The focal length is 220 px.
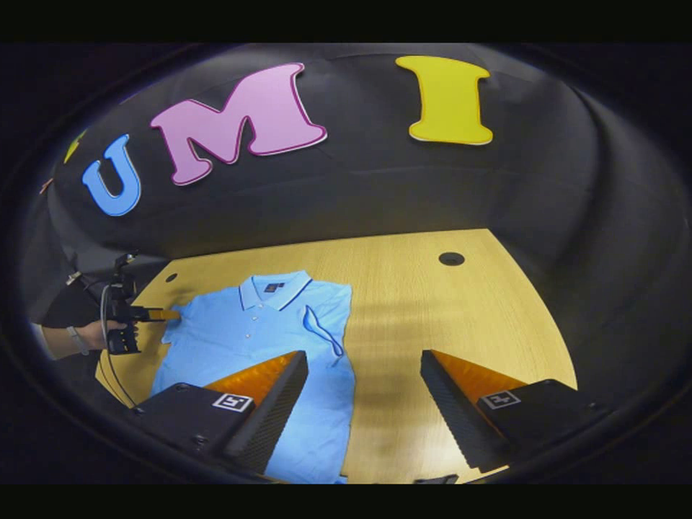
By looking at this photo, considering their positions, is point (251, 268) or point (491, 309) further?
point (251, 268)

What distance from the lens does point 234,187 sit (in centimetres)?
43.8

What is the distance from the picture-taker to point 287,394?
93 millimetres

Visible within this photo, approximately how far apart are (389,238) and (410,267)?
13.6cm

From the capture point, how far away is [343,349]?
0.323m

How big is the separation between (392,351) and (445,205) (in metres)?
0.414

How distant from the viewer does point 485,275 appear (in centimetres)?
40.1

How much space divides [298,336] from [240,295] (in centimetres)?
21.1

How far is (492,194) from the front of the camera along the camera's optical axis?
17.38 inches

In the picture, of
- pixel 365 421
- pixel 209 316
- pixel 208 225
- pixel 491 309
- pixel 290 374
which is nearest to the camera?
pixel 290 374

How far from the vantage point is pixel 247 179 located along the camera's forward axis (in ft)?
1.400

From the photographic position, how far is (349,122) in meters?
0.327

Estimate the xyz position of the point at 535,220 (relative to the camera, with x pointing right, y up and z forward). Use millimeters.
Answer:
(592, 163, 465)

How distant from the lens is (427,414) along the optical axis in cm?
20.2

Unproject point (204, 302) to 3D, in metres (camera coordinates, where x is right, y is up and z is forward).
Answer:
(-0.372, -0.115, 0.462)

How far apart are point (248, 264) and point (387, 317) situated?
42.4 centimetres

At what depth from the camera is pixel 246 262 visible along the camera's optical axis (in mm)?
590

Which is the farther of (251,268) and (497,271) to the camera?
(251,268)

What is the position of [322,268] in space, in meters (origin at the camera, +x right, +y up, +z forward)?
(-0.055, -0.023, 0.510)

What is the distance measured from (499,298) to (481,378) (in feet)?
1.144

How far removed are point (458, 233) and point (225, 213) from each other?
639mm

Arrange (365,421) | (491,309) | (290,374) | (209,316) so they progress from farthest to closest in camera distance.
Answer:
(209,316) → (491,309) → (365,421) → (290,374)

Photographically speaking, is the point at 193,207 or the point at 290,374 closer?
the point at 290,374
